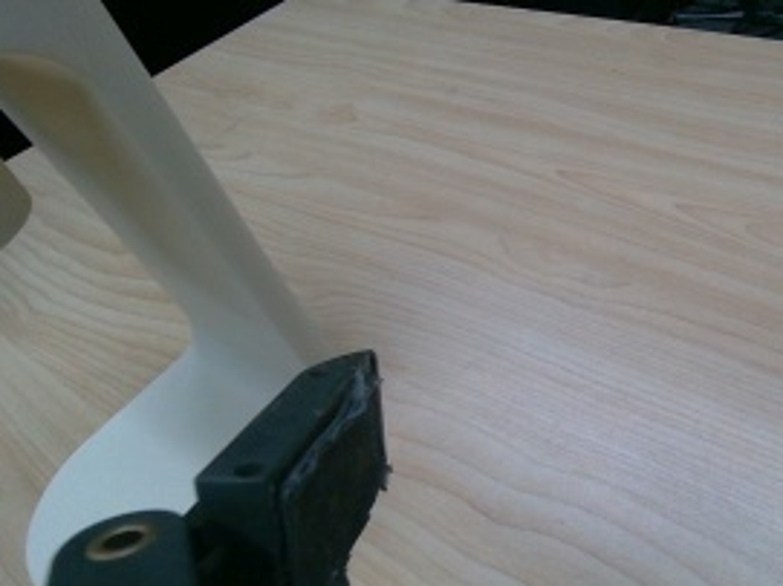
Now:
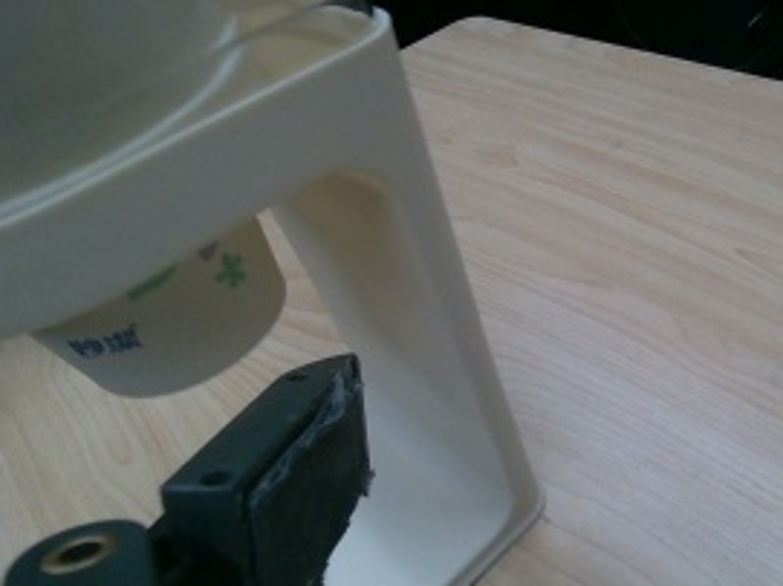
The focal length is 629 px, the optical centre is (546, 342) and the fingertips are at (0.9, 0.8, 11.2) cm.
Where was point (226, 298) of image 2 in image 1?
out of view
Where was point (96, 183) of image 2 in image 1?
out of view
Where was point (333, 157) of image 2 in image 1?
out of view
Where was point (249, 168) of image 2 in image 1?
out of view
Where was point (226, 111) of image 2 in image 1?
out of view
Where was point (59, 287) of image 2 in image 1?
out of view
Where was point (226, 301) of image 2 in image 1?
out of view
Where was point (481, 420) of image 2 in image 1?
[272, 325]
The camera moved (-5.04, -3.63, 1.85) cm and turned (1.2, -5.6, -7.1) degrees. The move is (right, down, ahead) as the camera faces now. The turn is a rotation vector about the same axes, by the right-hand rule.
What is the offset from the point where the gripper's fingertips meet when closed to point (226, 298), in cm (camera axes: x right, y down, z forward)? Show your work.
Match in image 1: out of view, so can't triangulate
Depth: about 14.5 cm
Right of the camera = (x - centre x) * depth / focal length = (226 - 546) * 14.5 / 629 = -7.4 cm
Down from the camera = (y - centre y) * depth / focal length = (298 - 342) * 14.5 / 629 = -1.0 cm
From the fingertips = (right, down, depth) - fingertips = (-7.4, -1.0, 14.5) - (0.9, 0.8, 11.2) = (-8.3, -1.8, 3.3) cm
Between the fingers? no
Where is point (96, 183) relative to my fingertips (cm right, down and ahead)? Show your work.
Match in image 1: out of view, so can't triangulate
Depth: about 9.7 cm
Right of the camera = (x - centre x) * depth / focal length = (96 - 546) * 9.7 / 629 = -6.9 cm
Down from the camera = (y - centre y) * depth / focal length = (183 - 342) * 9.7 / 629 = -2.5 cm
From the fingertips = (right, down, depth) - fingertips = (-6.9, -2.5, 9.7) - (0.9, 0.8, 11.2) = (-7.8, -3.3, -1.5) cm
Between the fingers? no
